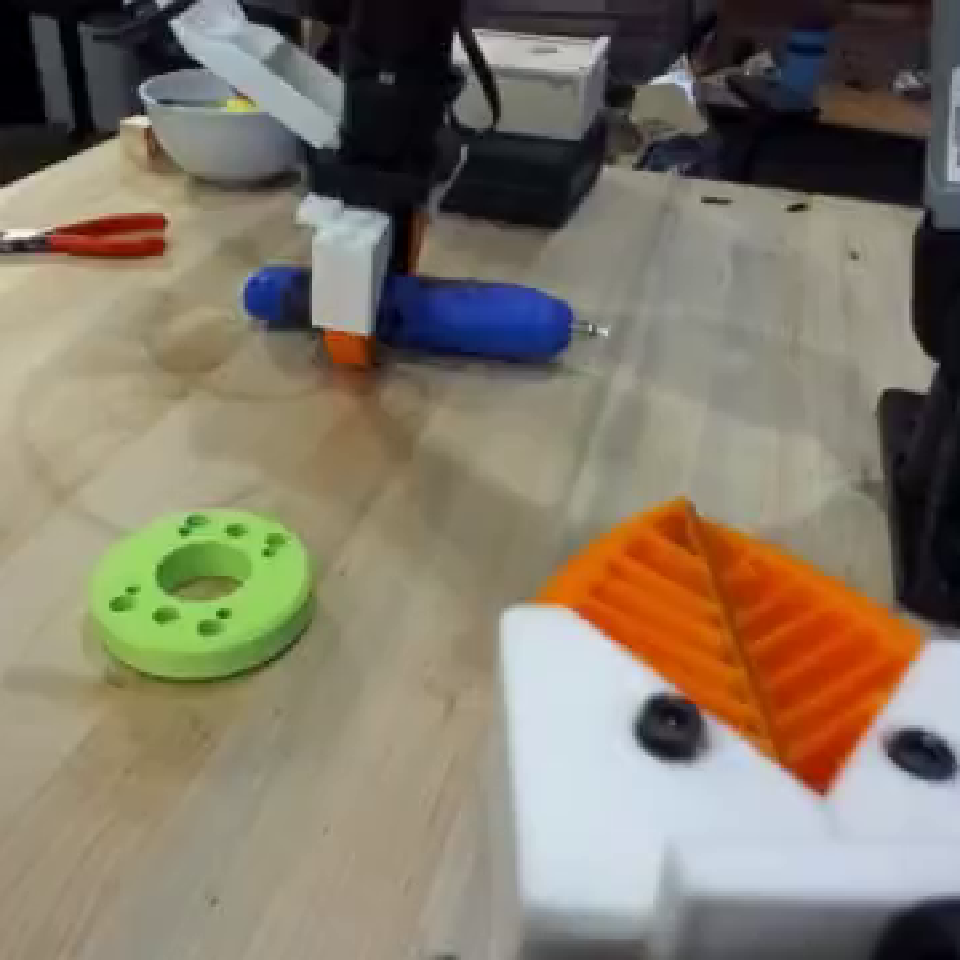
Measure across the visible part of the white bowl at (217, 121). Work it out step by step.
Actual span ~ 14.1 cm
Opposite edges: (141, 82), (273, 177)
Apparent span = sqrt((273 - 141)**2 + (177 - 82)**2) = 163 px
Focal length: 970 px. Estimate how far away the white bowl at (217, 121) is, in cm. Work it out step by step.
Distance from the camera = focal length * actual span / apparent span = 970 * 14.1 / 163 = 83.9 cm
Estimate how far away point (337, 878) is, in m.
0.31
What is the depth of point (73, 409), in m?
0.54
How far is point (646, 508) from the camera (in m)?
0.48
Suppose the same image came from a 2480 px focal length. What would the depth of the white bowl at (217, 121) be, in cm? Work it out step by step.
Distance from the camera = focal length * actual span / apparent span = 2480 * 14.1 / 163 = 214.5 cm
